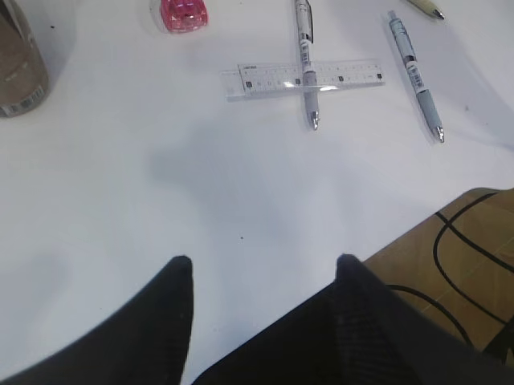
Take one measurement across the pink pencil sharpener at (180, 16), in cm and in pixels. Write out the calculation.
Real size ≈ 4.0 cm
Opposite edges: (161, 16), (207, 16)
Size in pixels = 207 - 161 = 46 px
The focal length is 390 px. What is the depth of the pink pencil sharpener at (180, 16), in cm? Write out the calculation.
Distance = focal length * real size / size in pixels = 390 * 4.0 / 46 = 33.9 cm
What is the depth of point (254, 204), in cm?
33.1
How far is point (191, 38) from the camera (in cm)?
35.2
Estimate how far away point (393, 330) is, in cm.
7.9
